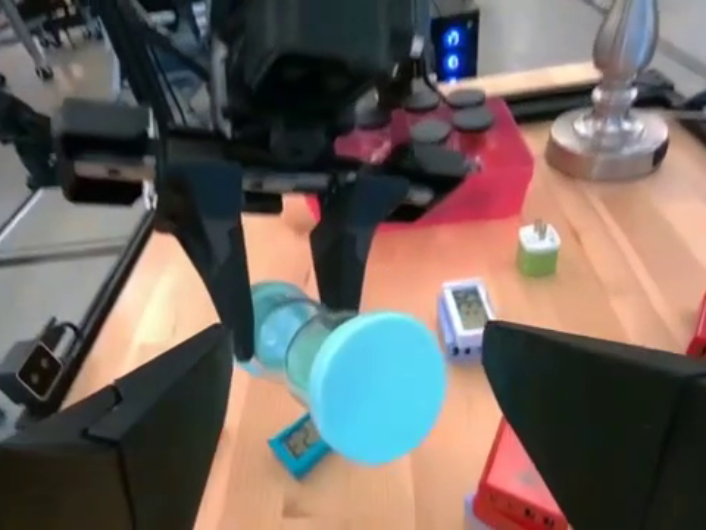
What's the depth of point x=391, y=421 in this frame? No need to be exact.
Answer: About 134 mm
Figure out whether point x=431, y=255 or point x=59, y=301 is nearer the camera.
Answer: Point x=431, y=255
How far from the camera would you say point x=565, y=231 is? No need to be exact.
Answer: About 526 mm
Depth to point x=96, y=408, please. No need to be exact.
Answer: About 63 mm
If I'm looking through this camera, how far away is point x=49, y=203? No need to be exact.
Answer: About 2600 mm
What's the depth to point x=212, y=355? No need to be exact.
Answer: About 89 mm
